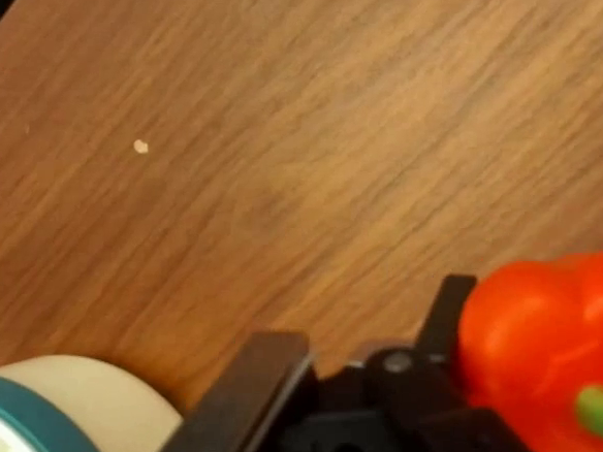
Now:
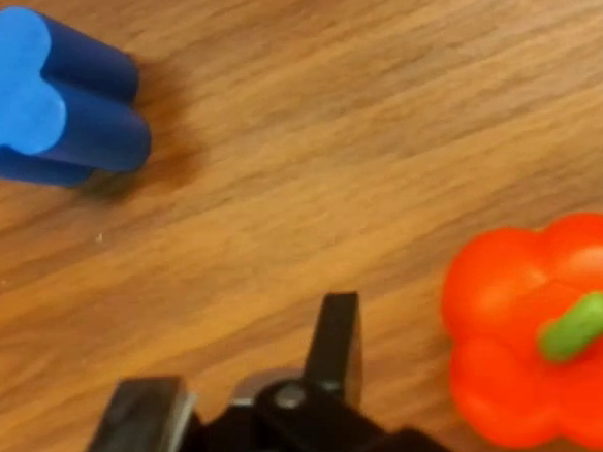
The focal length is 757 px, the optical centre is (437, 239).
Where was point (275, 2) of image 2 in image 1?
out of view
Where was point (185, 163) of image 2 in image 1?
out of view
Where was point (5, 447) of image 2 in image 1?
[553, 106]
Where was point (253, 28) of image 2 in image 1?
out of view
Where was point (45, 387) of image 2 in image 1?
[578, 22]
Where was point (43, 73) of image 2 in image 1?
out of view
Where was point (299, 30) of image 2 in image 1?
out of view
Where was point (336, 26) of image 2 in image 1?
out of view
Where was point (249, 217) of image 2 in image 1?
out of view
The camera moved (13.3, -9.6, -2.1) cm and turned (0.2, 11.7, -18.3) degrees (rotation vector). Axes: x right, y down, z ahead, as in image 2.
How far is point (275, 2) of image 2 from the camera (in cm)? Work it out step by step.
Match in image 1: out of view, so can't triangulate
Depth ≈ 22.3 cm
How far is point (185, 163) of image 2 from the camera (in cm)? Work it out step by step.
Match in image 1: out of view, so can't triangulate
Depth ≈ 22.7 cm
